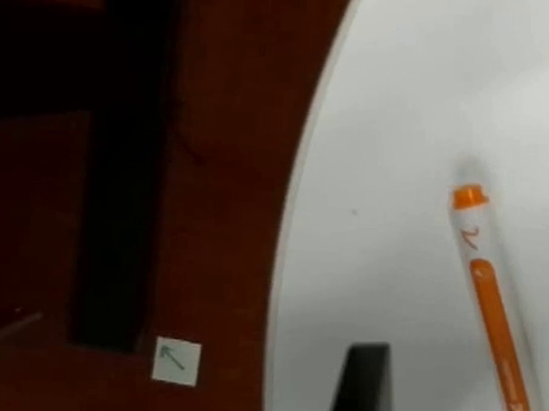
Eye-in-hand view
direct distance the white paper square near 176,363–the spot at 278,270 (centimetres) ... 83.1
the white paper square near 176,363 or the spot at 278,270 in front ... spot at 278,270
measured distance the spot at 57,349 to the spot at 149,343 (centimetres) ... 10.7
